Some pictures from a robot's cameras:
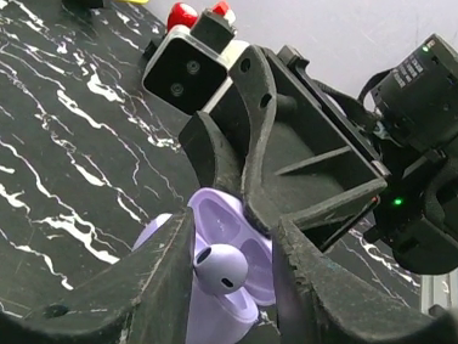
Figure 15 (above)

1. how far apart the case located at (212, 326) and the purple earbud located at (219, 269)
2.0 centimeters
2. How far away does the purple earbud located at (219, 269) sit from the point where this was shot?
14.5 centimeters
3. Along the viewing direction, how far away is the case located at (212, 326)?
15.1 centimeters
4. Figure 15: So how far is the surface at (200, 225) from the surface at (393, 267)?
46.4 centimeters
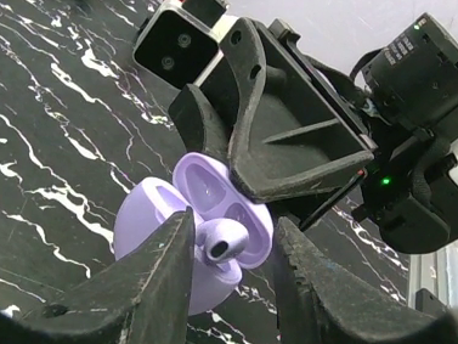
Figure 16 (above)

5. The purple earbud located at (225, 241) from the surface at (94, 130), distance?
28.6 centimeters
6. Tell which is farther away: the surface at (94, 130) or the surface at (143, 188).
The surface at (94, 130)
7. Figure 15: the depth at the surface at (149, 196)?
40.8 centimeters
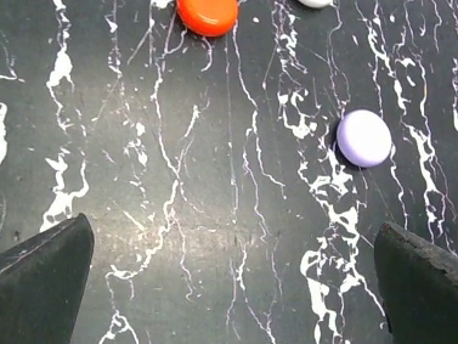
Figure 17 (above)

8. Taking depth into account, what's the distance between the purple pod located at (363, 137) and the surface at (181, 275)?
18.5 centimeters
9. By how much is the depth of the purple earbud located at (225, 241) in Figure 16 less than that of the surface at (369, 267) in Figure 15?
38.5 centimeters
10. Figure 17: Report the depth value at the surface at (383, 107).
43.4 centimeters
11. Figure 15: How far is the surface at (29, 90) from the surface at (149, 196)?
14.0 centimeters
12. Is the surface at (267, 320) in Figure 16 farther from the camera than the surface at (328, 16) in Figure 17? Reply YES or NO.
NO
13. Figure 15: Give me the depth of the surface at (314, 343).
6.8 centimeters
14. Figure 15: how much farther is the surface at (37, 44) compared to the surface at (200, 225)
30.6 centimeters
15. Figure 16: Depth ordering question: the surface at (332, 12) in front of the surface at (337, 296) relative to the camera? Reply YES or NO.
NO
